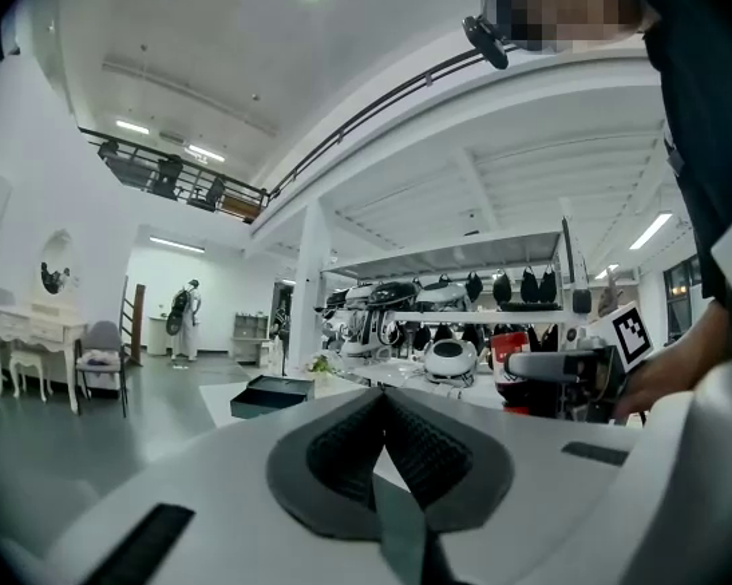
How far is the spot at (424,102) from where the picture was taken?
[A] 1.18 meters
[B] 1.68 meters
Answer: A
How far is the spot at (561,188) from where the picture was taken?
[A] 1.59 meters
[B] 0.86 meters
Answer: A
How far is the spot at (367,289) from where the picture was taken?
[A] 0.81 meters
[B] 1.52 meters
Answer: B
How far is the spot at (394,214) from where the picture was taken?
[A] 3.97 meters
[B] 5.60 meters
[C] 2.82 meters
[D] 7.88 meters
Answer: C
